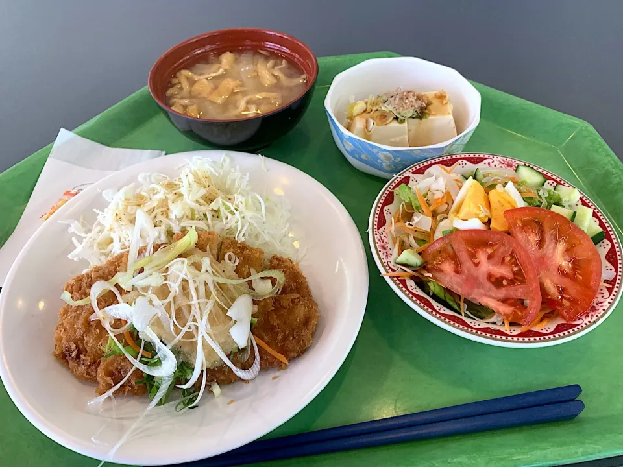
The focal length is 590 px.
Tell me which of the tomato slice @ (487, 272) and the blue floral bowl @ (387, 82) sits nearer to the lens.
the tomato slice
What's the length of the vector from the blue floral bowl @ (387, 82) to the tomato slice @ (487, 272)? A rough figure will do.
20cm
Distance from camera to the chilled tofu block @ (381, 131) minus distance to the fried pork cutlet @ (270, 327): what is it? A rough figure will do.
8cm
